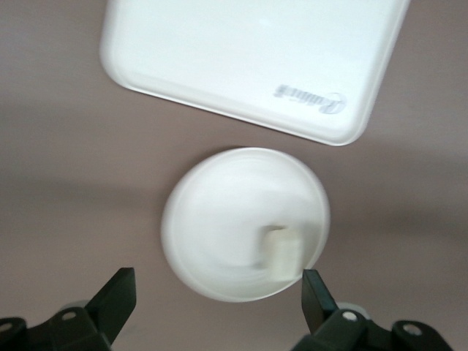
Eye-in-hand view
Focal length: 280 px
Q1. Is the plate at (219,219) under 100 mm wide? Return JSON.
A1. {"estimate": false}

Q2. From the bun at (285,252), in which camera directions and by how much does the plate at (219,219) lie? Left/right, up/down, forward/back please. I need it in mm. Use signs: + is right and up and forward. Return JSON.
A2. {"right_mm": -82, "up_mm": 41, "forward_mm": 1}

